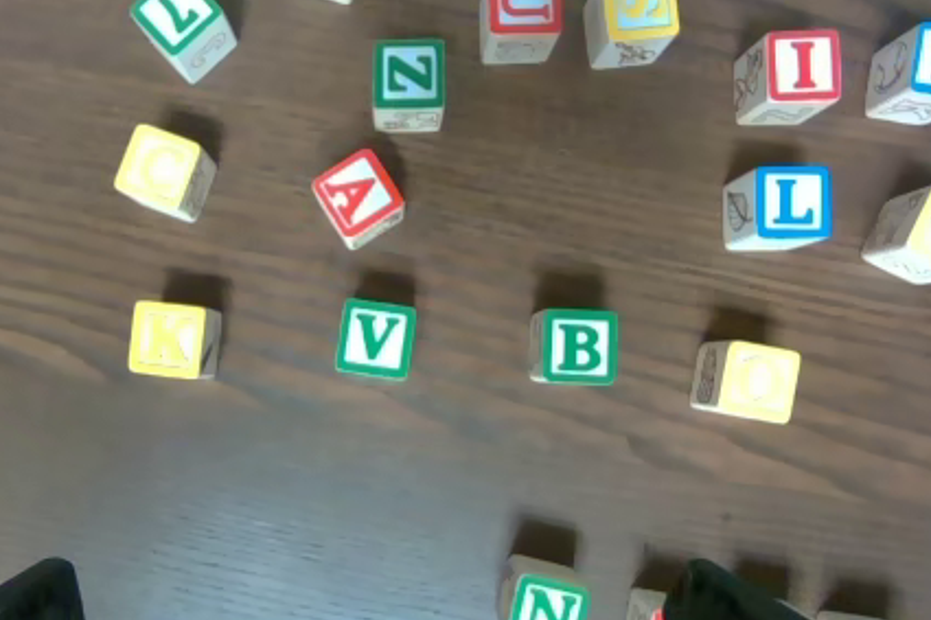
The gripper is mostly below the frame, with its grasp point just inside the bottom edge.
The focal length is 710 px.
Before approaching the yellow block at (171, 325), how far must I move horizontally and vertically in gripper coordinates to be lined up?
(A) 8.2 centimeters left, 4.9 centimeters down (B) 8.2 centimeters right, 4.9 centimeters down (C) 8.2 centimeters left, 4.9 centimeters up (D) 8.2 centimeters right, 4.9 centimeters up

(A) 8.2 centimeters left, 4.9 centimeters down

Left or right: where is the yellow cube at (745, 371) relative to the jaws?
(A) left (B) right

(B) right

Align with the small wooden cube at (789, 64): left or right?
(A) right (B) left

(A) right

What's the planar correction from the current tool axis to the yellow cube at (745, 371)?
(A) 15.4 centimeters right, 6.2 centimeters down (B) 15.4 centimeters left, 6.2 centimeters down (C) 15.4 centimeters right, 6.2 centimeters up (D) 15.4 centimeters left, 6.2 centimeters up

(A) 15.4 centimeters right, 6.2 centimeters down

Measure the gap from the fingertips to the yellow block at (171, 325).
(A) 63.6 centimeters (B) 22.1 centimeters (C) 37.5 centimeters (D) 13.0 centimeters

(B) 22.1 centimeters

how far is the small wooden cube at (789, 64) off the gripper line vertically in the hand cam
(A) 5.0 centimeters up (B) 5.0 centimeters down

(A) 5.0 centimeters up

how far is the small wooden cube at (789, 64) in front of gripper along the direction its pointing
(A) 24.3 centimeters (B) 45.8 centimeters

(A) 24.3 centimeters

